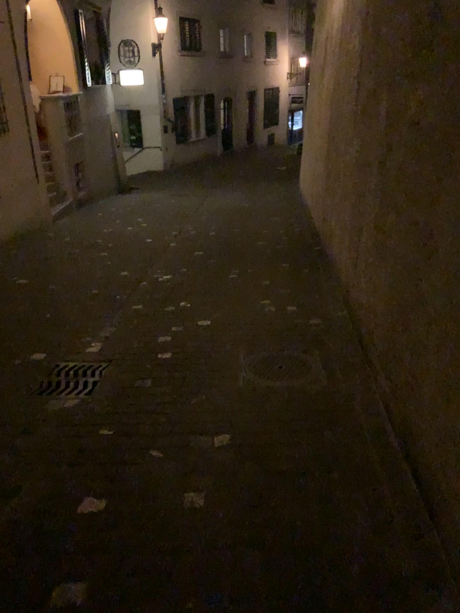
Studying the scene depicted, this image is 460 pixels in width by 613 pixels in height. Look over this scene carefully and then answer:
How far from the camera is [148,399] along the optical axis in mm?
2902

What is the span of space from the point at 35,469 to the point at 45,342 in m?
1.62

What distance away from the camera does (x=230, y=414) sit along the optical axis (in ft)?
8.85

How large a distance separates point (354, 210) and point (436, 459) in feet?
7.89

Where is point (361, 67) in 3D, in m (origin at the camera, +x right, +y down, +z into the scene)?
(0.98, -1.72, 3.76)

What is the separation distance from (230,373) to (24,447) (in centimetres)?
126

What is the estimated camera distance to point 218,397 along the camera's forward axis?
2889 millimetres

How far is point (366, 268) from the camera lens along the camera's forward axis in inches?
129

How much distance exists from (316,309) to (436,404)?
2.34 m

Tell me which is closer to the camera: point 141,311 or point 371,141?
point 371,141

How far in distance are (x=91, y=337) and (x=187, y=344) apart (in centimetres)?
77

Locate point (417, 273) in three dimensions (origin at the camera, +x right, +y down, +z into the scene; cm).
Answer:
(78, -11, 211)

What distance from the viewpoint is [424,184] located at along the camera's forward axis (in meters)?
2.07

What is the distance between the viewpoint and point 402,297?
2301 mm

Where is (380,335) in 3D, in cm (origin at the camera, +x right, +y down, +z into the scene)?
(82, 19, 274)

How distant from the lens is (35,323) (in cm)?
414

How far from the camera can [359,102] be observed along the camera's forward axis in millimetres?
3824

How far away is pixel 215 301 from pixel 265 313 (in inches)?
21.5

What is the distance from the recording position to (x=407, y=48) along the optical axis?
2443 mm
